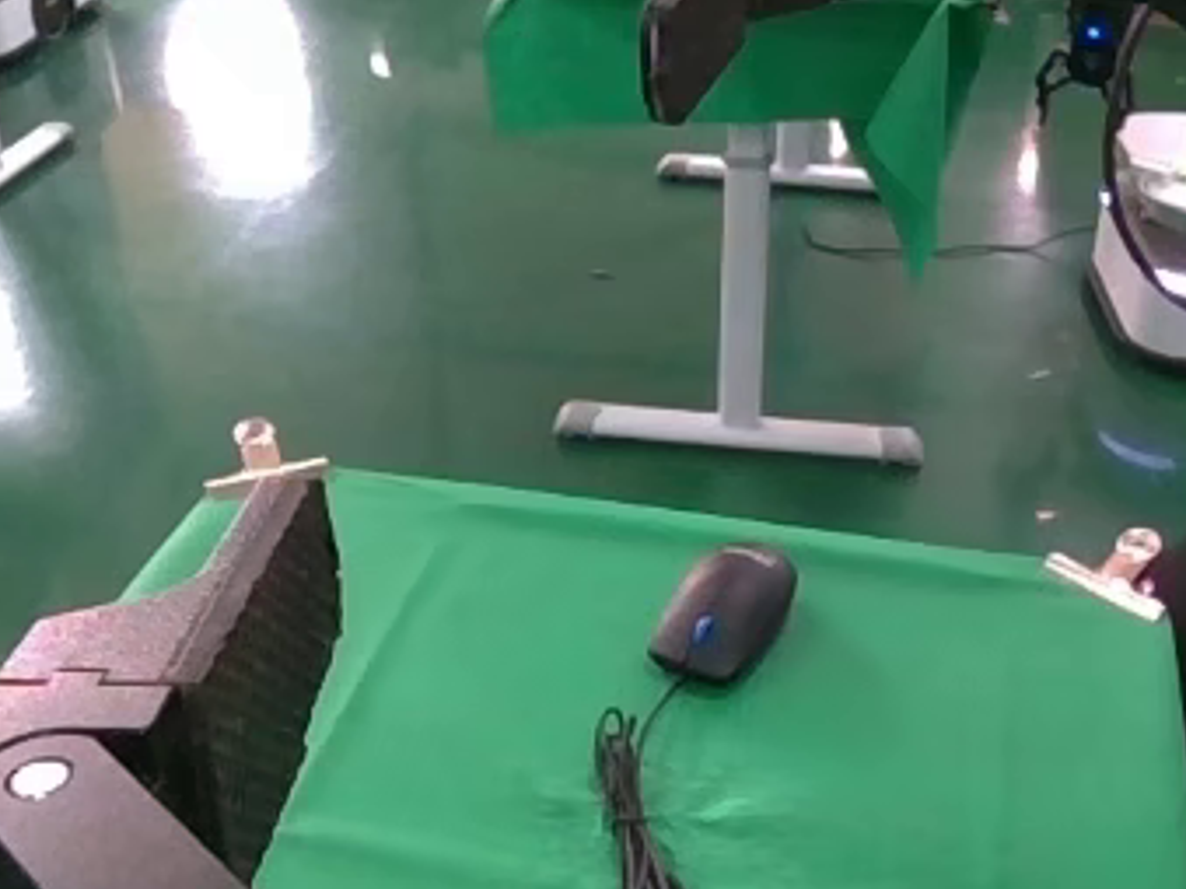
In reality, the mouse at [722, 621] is 56 mm wide.
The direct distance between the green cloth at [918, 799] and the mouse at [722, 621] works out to 131 mm.
